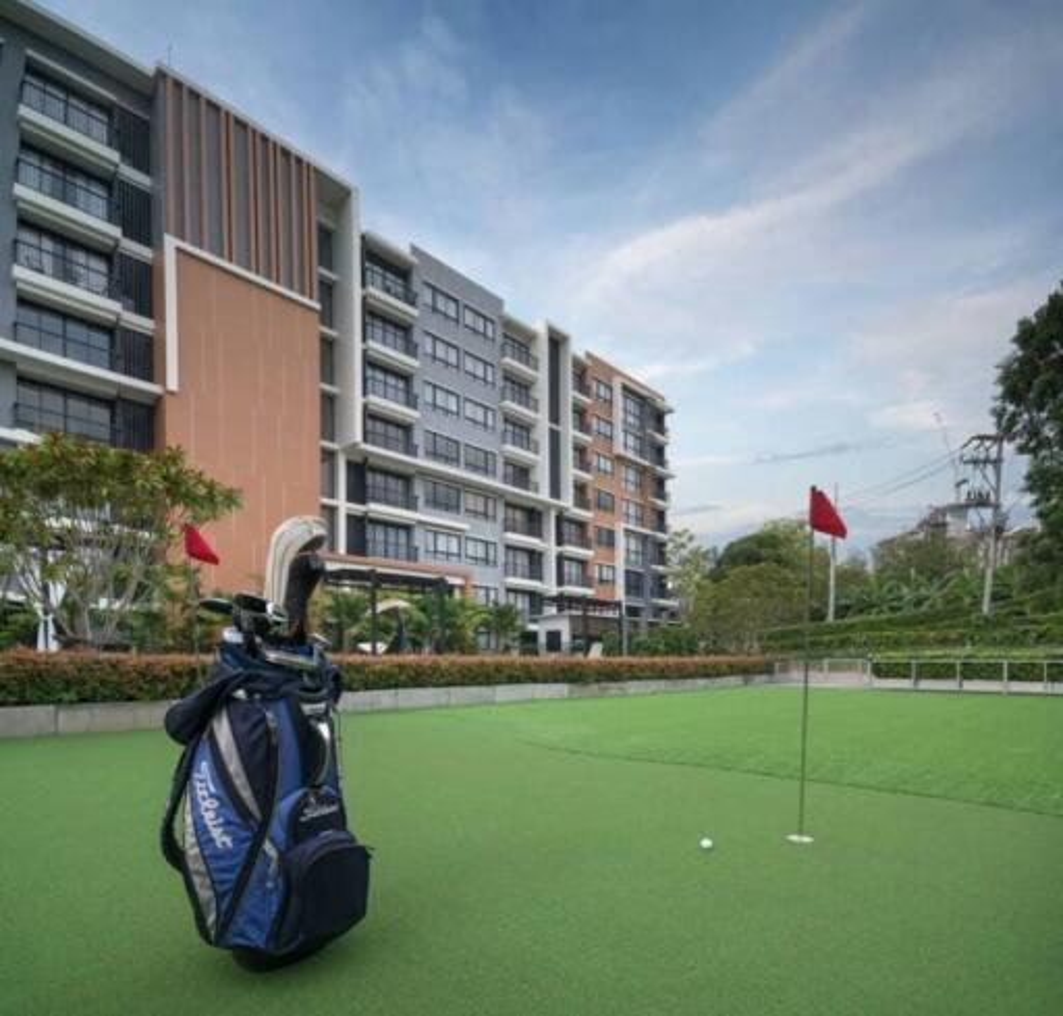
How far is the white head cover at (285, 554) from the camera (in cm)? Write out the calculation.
Edges: (318, 516), (263, 597)
Real size ≈ 39.4 cm
Size in the image = √((318 − 263)² + (597 − 516)²) = 98 px
Focal length ≈ 840 px
Distance from the camera = focal length × real size ÷ size in the image = 840 × 39.4 ÷ 98 = 337.7 cm
